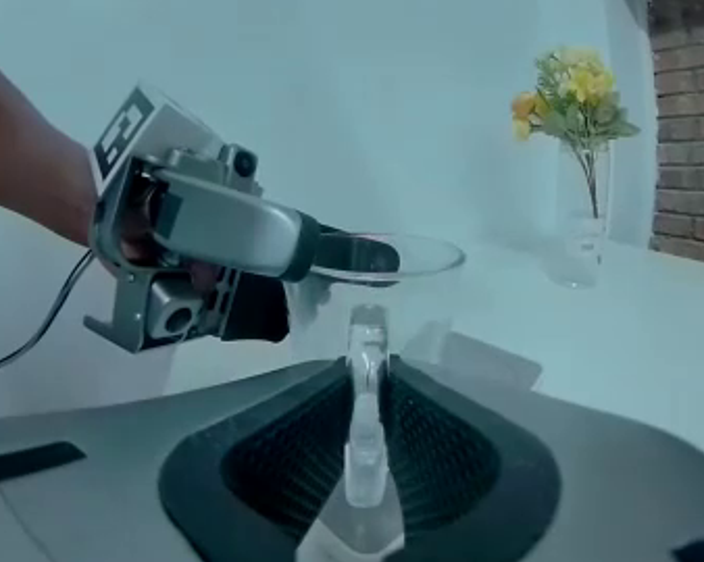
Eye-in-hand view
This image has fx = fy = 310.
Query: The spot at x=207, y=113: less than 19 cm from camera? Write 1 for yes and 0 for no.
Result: 0
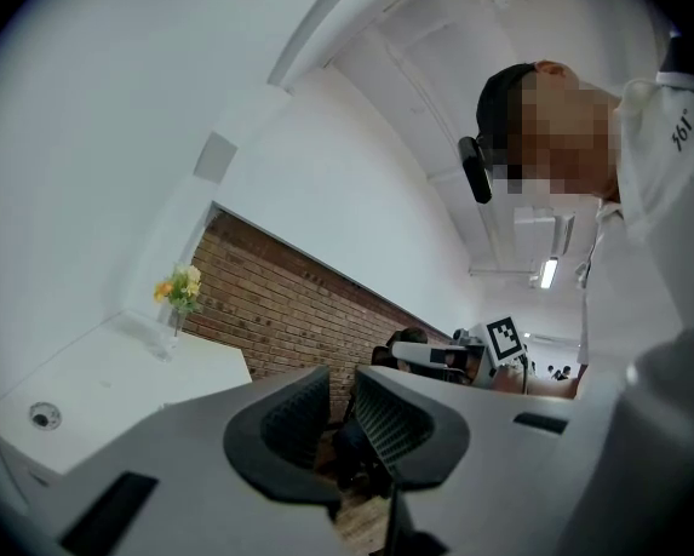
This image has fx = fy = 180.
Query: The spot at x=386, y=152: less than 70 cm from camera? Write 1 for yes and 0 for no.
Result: 0
